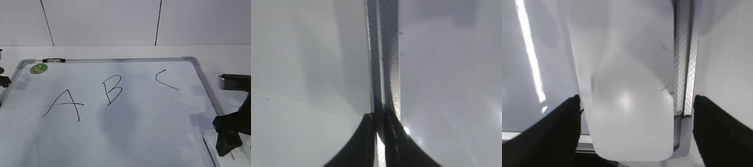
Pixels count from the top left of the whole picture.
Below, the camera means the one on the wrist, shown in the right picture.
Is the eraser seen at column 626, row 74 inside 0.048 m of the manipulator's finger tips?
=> yes
